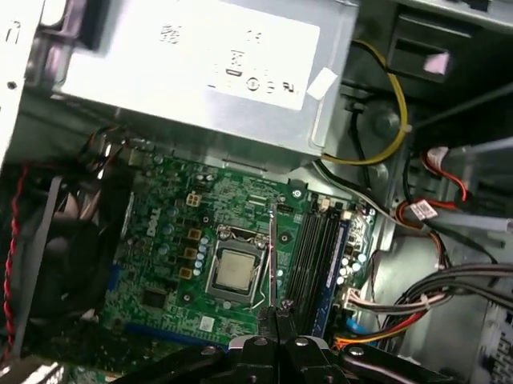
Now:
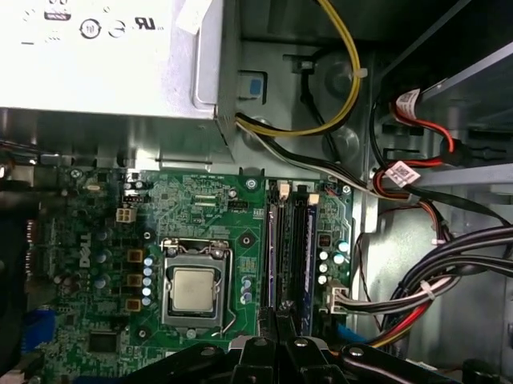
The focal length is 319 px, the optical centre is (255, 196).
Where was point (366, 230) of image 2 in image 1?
[381, 248]
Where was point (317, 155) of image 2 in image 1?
[353, 180]
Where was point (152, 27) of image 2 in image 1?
[292, 90]
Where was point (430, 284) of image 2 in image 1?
[428, 297]
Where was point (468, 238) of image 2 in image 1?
[464, 267]
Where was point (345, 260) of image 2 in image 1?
[361, 268]
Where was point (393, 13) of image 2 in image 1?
[438, 83]
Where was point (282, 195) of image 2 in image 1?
[322, 208]
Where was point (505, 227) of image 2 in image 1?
[493, 264]
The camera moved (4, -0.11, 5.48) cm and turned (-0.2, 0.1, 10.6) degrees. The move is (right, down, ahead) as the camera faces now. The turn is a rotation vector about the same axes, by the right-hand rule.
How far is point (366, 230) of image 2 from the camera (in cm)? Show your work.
Match in image 1: (381, 248)
Lens distortion: small
With the camera's turn undone = (381, 248) rotated by (0.2, -0.1, -10.6) degrees = (388, 223)
Parallax in x = 388 − 366 = 22 px
Pixels from centre = 388 − 255 = 133 px
Depth = (focal length × move right − pixels from centre × move ahead) ÷ parallax = (319 × 4 − 133 × 5.48) ÷ 22 = (1276 − 728.84) ÷ 22 = 547.16 ÷ 22 = 24.9 cm
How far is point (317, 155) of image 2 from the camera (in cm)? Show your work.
Match in image 1: (353, 180)
Lens distortion: small
With the camera's turn undone = (353, 180) rotated by (0.2, -0.1, -10.6) degrees = (348, 161)
Parallax in x = 348 − 317 = 31 px
Pixels from centre = 348 − 255 = 93 px
Depth = (focal length × move right − pixels from centre × move ahead) ÷ parallax = (319 × 4 − 93 × 5.48) ÷ 31 = (1276 − 509.64) ÷ 31 = 766.36 ÷ 31 = 24.7 cm
